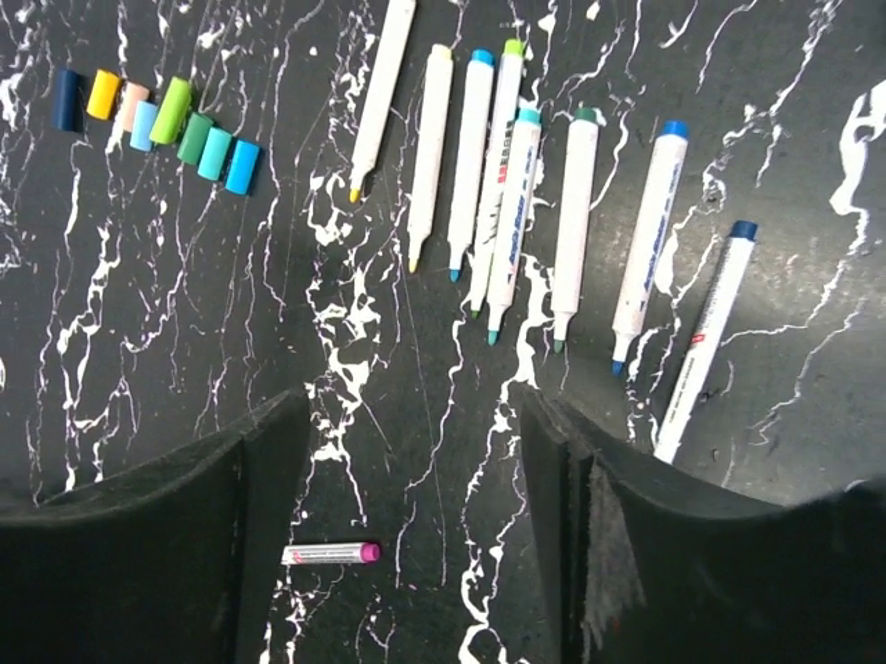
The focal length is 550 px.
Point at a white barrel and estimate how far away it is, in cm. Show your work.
Pixel: (438, 75)
Opposite edges: (415, 270), (442, 44)
Apparent size = √((442 - 415)² + (270 - 44)²) = 228 px
Physical size ≈ 11.3 cm
Depth = focal length · physical size / apparent size = 550 · 11.3 / 228 = 27.3 cm
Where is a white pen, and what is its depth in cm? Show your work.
Pixel: (481, 68)
Opposite edges: (456, 280), (483, 51)
Apparent size = √((483 - 456)² + (280 - 51)²) = 231 px
Physical size ≈ 11.1 cm
Depth = focal length · physical size / apparent size = 550 · 11.1 / 231 = 26.4 cm
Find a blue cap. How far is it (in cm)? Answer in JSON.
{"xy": [742, 228], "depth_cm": 22.2}
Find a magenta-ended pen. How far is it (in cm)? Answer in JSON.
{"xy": [357, 552], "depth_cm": 30.8}
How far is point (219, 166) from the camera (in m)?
0.335
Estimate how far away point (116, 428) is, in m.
0.395
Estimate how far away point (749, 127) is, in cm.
22.6
